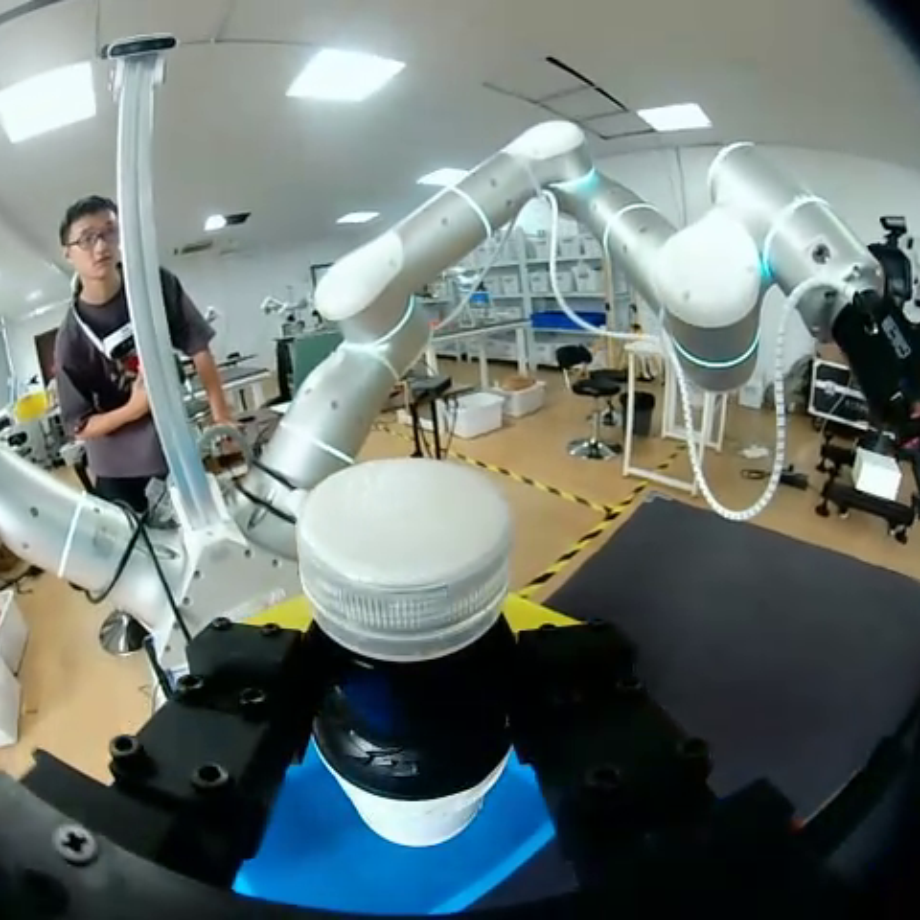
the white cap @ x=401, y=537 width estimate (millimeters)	41
